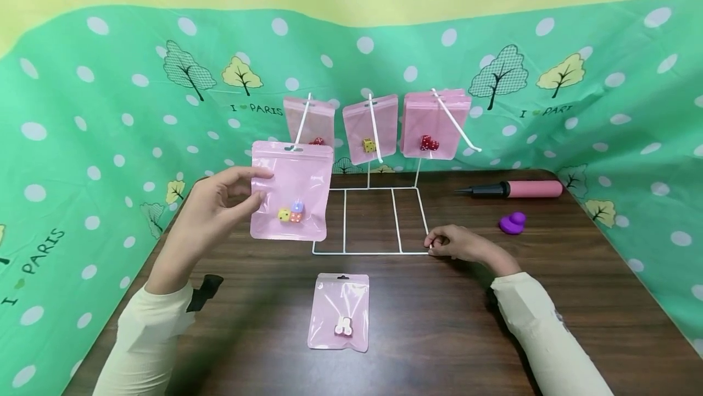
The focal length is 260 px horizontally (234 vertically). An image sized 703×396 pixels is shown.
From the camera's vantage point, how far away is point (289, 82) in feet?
1.637

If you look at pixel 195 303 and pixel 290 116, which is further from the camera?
pixel 290 116

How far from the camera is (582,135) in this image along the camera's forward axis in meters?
0.552

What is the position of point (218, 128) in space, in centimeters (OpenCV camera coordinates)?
(-30.0, -18.9, 62.2)

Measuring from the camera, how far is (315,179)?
351 millimetres

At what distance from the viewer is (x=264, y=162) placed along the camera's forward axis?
0.343m

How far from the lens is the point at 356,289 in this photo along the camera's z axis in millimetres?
491

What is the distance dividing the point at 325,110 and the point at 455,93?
9.05 inches

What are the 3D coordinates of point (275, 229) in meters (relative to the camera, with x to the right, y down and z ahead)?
(-0.092, 0.047, 0.355)

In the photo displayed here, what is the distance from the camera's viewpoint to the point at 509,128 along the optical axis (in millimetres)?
553

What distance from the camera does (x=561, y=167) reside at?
2.139 feet

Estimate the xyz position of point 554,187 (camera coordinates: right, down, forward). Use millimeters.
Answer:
(487, -29, 587)

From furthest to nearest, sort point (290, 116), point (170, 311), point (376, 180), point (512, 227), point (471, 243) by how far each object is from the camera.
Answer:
point (376, 180) > point (512, 227) > point (290, 116) > point (471, 243) > point (170, 311)

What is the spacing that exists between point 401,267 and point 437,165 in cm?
32.3

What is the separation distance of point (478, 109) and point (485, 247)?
31.8 cm

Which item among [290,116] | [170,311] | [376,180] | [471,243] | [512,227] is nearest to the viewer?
[170,311]

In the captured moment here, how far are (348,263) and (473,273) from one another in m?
0.249

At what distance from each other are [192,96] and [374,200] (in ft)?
1.595

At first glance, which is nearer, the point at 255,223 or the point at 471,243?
the point at 255,223

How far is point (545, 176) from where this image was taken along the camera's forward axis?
67.2 cm

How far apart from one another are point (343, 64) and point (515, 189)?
1.611 feet

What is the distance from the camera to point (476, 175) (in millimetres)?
695

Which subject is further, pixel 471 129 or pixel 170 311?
pixel 471 129
